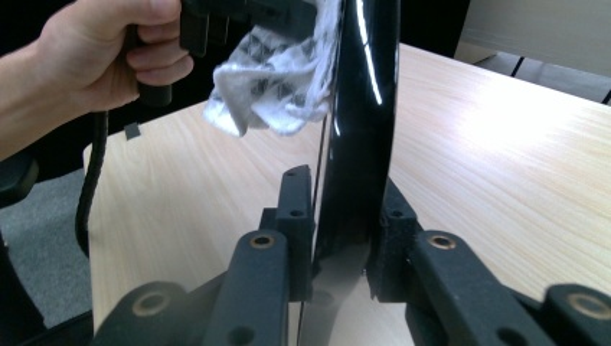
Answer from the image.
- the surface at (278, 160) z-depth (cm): 38.3
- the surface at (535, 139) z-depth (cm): 35.7
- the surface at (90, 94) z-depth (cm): 22.3
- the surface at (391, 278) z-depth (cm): 7.8
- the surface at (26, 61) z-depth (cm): 20.7
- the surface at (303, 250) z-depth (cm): 7.7
